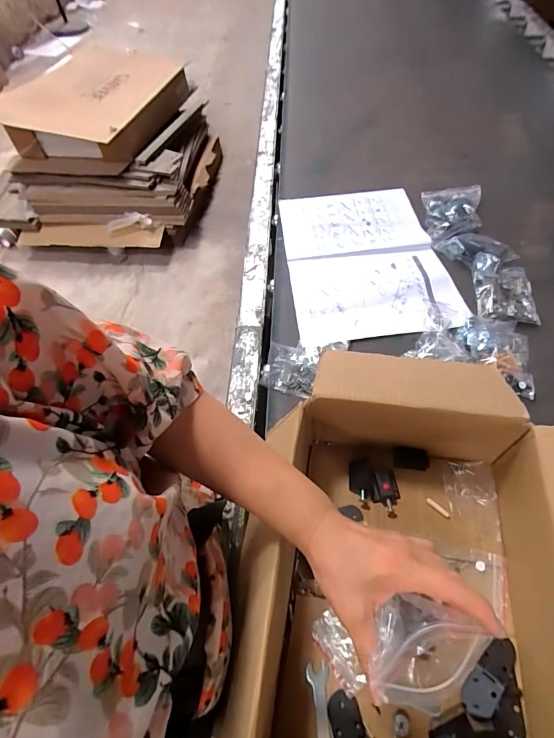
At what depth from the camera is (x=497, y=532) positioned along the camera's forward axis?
1.402 feet

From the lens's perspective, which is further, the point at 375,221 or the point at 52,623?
the point at 375,221

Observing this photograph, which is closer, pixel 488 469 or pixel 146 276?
pixel 488 469

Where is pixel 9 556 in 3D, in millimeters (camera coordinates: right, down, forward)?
(-110, 77, 168)

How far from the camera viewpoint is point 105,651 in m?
0.196

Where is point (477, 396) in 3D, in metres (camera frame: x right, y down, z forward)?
(0.229, 0.029, 0.413)

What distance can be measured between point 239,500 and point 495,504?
1.043ft

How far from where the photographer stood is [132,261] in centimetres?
221.7

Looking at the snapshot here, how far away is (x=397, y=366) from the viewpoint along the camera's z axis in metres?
0.475

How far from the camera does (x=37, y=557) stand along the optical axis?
177 millimetres

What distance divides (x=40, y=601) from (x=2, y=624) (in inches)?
0.54

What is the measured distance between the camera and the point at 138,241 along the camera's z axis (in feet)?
6.828

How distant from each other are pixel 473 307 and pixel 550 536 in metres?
0.386

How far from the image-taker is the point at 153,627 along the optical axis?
0.238m

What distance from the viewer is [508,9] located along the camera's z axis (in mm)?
1832

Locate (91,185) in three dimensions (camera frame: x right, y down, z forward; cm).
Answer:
(-103.4, -104.5, 215.1)

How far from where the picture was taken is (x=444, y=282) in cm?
66.7

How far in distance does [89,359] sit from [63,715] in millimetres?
181

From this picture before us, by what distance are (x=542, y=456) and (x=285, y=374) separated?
1.127 feet

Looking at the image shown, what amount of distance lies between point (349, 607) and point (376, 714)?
0.564 feet

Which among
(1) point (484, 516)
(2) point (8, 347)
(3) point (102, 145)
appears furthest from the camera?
(3) point (102, 145)

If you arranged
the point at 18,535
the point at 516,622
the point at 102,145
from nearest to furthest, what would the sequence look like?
1. the point at 18,535
2. the point at 516,622
3. the point at 102,145
